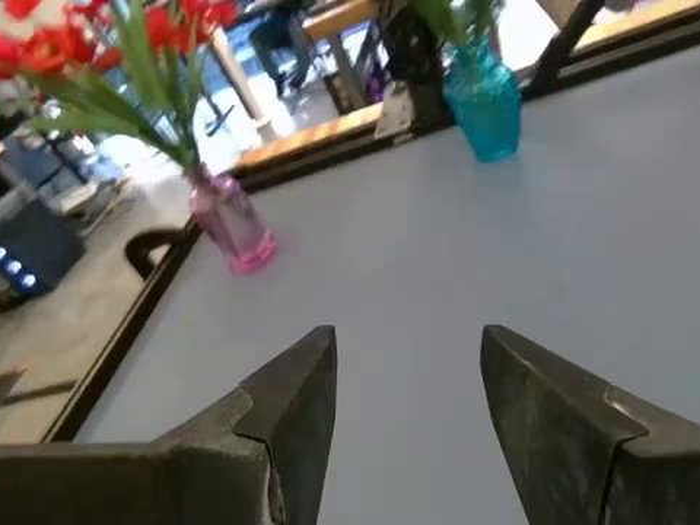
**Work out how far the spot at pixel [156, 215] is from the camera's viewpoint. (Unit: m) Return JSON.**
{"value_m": 3.52}

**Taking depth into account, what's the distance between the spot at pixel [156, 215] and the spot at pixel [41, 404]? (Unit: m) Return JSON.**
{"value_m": 1.67}

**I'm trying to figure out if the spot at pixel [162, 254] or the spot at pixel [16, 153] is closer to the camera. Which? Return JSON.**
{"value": "spot at pixel [162, 254]"}

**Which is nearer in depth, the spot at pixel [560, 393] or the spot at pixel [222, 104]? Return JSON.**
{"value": "spot at pixel [560, 393]"}

